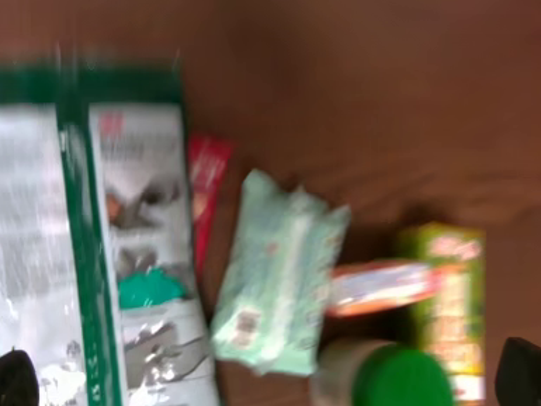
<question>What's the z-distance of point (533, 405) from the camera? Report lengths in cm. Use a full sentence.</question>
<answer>Seen from the camera, point (533, 405) lies at a depth of 8.3 centimeters.</answer>
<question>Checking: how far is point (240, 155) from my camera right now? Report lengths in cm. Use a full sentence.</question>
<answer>In this image, the depth of point (240, 155) is roughly 34.3 centimeters.</answer>
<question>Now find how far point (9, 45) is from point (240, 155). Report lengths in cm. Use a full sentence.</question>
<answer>The segment joining point (240, 155) and point (9, 45) has a length of 17.1 centimeters.</answer>
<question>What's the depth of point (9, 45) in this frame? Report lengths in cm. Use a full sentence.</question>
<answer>The estimated depth of point (9, 45) from the camera is 29.7 centimeters.</answer>
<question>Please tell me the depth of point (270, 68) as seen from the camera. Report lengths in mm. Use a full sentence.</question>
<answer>Looking through the camera, point (270, 68) is about 363 millimeters away.</answer>
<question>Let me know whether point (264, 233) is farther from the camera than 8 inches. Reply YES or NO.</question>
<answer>YES</answer>
